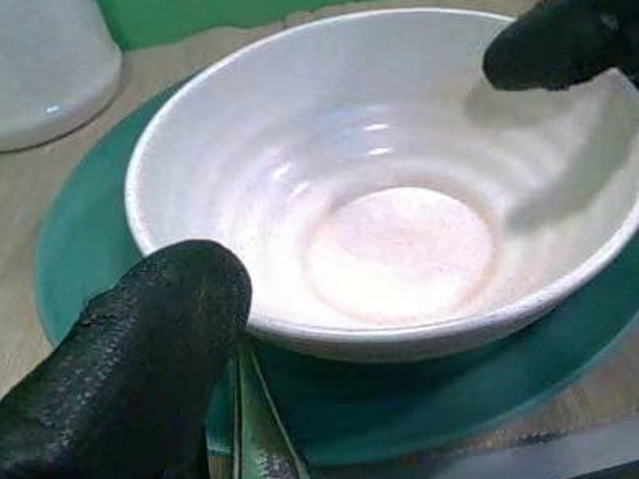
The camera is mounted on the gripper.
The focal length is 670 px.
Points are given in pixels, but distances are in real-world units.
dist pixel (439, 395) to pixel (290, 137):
0.118 metres
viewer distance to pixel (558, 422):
0.192 metres
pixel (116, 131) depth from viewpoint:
0.303 metres
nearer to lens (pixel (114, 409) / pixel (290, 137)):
pixel (114, 409)
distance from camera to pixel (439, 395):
0.179 metres
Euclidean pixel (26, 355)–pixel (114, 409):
0.207 metres
